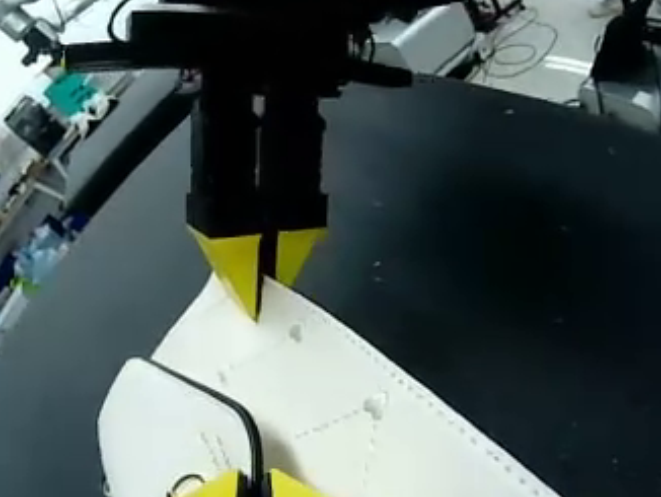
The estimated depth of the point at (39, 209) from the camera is 154.0 in.
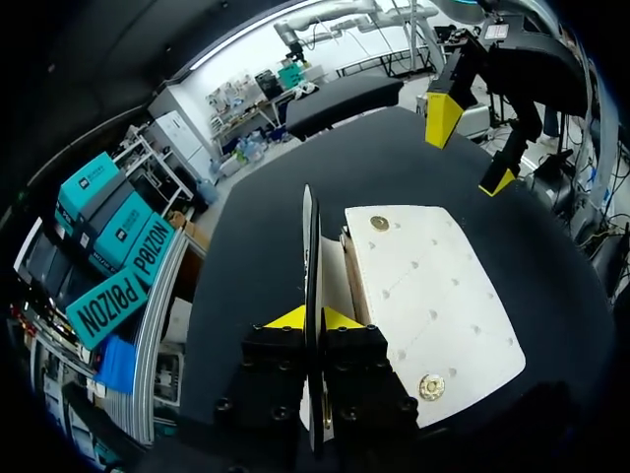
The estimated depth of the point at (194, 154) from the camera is 140.8 in.
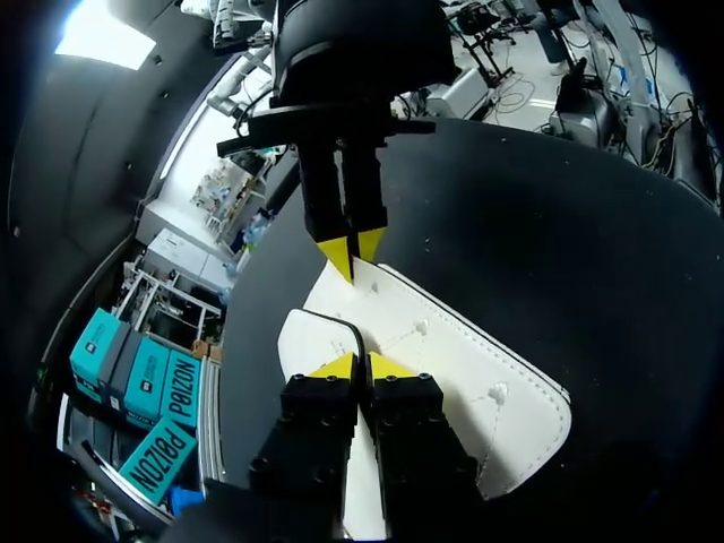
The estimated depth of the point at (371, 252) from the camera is 6.4 in.
